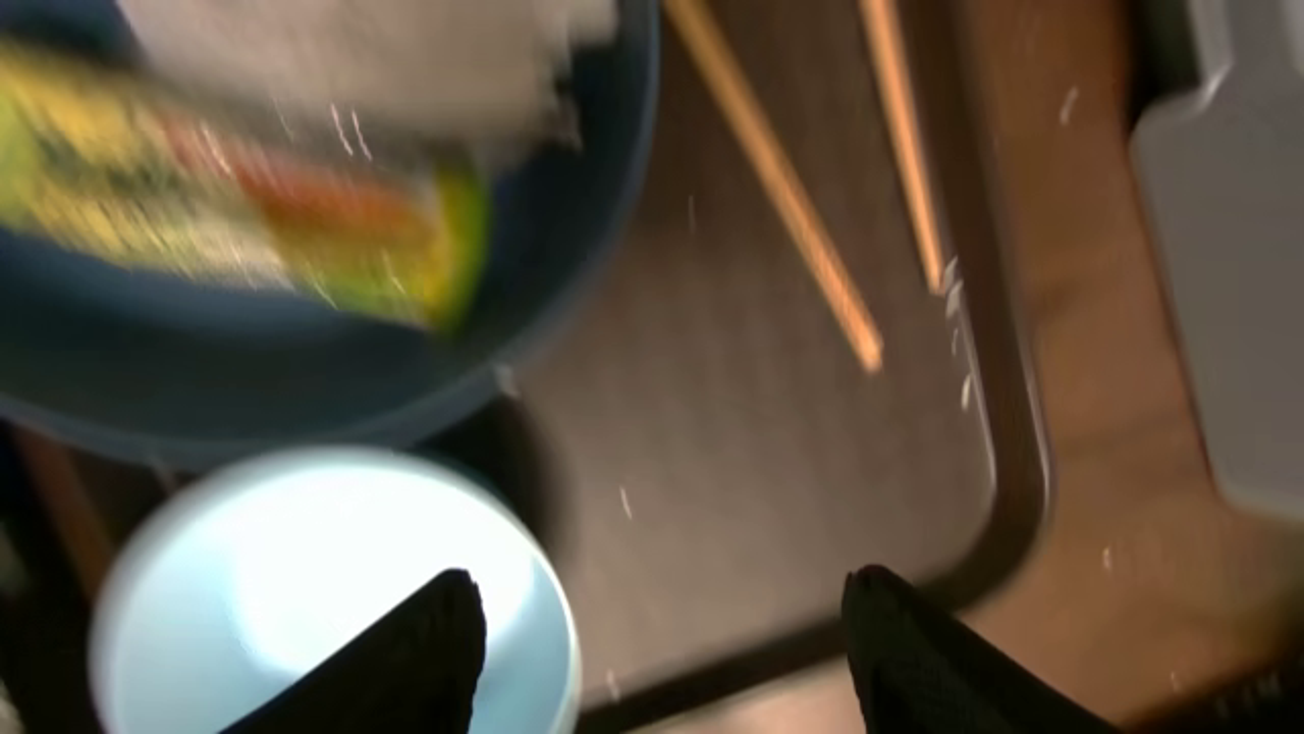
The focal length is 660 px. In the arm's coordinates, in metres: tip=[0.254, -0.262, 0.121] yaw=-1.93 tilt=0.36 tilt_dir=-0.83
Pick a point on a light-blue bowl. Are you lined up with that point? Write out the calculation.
Light-blue bowl: pixel (300, 541)
Where the gripper would land: (589, 420)
Error right in the picture ≈ -0.086 m
Error up in the picture ≈ -0.031 m
Picture right, in the arm's axes = (cos(yaw), sin(yaw)) = (cos(-1.93), sin(-1.93)) = (-0.352, -0.936)
Picture up, in the arm's axes = (-sin(yaw), cos(yaw)) = (0.936, -0.352)
Move = error right × picture right + error up × picture up = -0.086 × (-0.352, -0.936) + (-0.031) × (0.936, -0.352) = (0.001, 0.091) m
New position = tip + move = (0.254, -0.262) + (0.001, 0.091) = (0.255, -0.171) m
Length of the move = √(0.001² + 0.091²) = 0.091 m
Lined up (within 0.02 m)? 0.091 ≥ 0.02, so no
